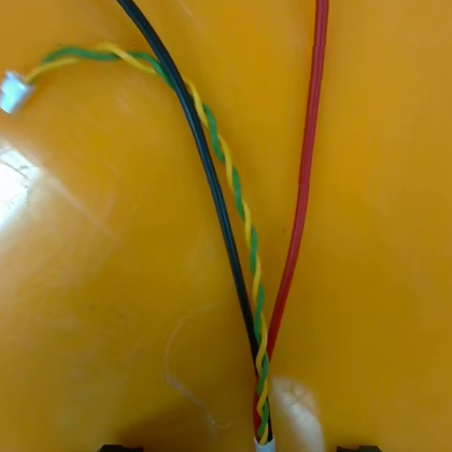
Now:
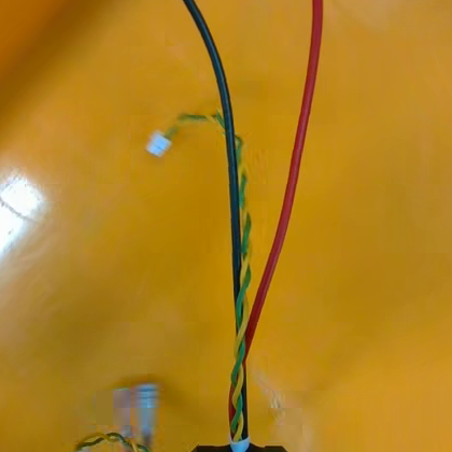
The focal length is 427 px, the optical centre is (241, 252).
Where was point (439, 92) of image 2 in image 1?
out of view
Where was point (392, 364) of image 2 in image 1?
[398, 365]
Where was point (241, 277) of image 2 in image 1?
moved
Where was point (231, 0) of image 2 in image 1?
out of view
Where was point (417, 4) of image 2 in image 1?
out of view
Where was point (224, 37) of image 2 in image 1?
out of view
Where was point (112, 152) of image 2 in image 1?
out of view
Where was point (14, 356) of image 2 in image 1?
out of view
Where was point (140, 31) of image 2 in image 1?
out of view
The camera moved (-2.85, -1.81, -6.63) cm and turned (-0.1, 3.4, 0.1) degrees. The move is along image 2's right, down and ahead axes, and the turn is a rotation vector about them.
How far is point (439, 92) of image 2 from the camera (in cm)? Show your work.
Match in image 1: out of view, so can't triangulate
Depth ≈ 12.4 cm
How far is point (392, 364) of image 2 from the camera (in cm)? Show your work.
Match in image 1: (398, 365)
Lens distortion: small
Without the rotation = (398, 365) rotated by (0.1, -3.4, -0.1) degrees = (370, 362)
Disparity in x = 370 - 392 = -22 px
Pixels from centre = 370 - 241 = 129 px
Depth = (focal length * move right - pixels from centre * move ahead) / disparity = (427 * (-2.85) - 129 * (-6.63)) / (-22) = (-1216.95 - (-855.27)) / (-22) = -361.68 / (-22) = 16.4 cm
